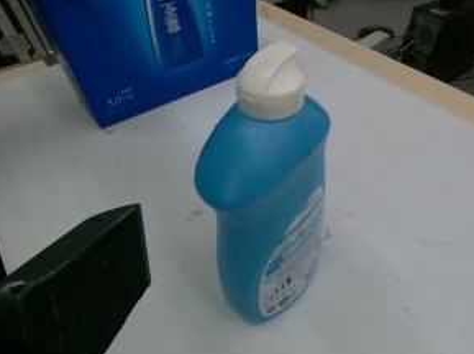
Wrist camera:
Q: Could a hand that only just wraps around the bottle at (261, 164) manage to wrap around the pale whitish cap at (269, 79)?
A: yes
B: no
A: A: yes
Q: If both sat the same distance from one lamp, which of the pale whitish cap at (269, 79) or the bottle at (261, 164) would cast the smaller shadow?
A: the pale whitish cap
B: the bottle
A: A: the pale whitish cap
